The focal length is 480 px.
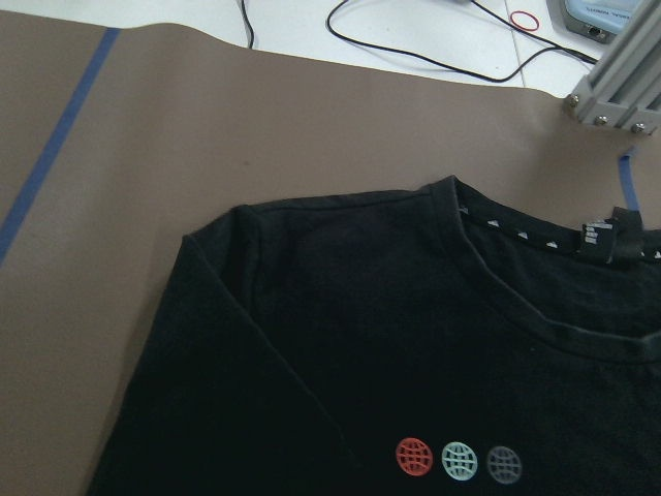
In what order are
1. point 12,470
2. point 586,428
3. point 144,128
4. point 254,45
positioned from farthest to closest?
point 254,45 > point 144,128 > point 586,428 > point 12,470

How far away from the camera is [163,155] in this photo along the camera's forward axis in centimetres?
31.1

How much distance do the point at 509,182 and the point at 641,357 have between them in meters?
0.139

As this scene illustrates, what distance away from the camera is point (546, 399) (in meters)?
0.257

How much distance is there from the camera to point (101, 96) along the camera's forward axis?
32.9 centimetres

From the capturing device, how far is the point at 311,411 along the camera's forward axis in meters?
0.237

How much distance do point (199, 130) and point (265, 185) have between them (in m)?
0.063

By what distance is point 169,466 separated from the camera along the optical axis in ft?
0.706

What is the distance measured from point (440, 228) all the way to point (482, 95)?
150 mm

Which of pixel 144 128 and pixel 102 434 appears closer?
pixel 102 434

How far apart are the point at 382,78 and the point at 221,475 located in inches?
11.94

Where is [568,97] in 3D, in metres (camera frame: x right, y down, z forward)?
(0.194, -0.125, 0.391)

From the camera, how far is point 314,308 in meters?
0.266

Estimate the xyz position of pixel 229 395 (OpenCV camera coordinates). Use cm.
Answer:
(-4.9, 7.0, 23.3)

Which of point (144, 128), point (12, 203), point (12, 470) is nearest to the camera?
point (12, 470)

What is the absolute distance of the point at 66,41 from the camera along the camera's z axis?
352 millimetres

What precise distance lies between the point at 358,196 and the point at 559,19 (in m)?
0.545

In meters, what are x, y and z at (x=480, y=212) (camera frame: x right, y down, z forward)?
(0.099, -0.025, 0.318)

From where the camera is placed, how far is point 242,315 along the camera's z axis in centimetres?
25.4

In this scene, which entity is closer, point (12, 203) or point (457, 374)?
point (457, 374)

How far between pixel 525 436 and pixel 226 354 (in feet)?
0.517

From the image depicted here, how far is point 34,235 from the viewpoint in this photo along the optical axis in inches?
10.61

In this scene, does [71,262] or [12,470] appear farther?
[71,262]
